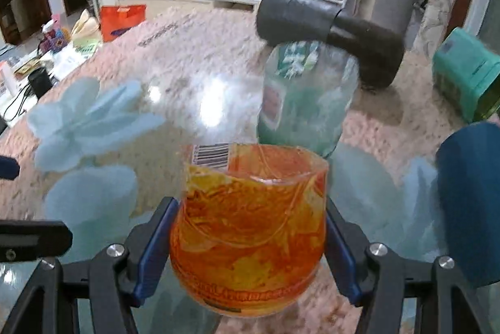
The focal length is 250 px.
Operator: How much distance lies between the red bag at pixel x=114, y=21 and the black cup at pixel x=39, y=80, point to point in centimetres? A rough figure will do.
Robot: approx. 37 cm
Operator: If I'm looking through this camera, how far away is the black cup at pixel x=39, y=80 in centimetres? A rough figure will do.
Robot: approx. 46 cm
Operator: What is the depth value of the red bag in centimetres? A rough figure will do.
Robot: approx. 71 cm
